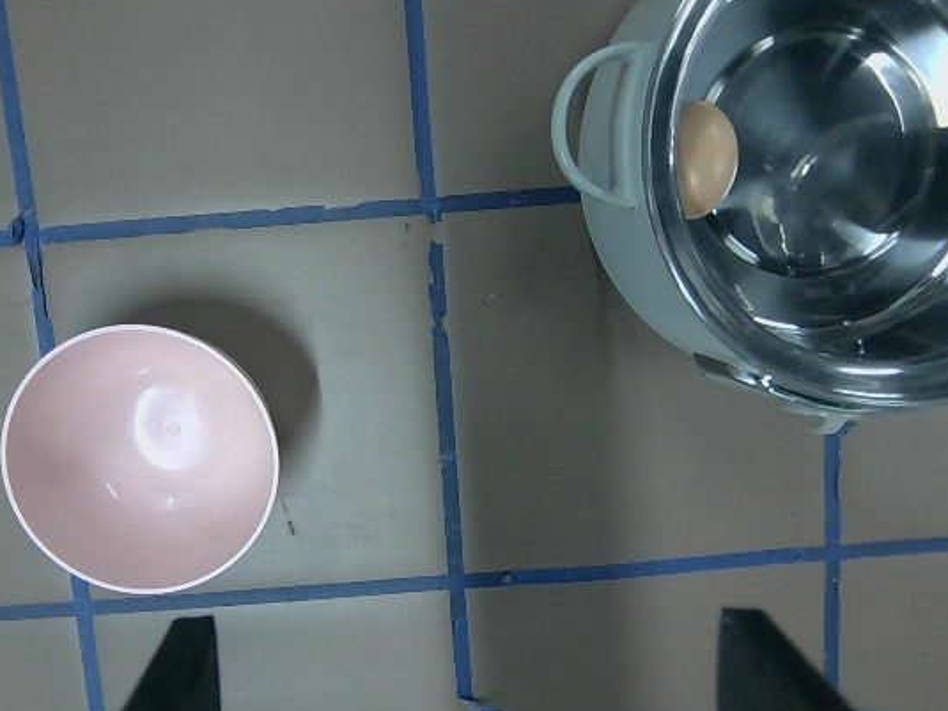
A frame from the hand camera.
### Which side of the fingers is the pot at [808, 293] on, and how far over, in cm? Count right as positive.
21.2

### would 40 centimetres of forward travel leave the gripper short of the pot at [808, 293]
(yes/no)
no

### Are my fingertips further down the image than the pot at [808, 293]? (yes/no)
yes

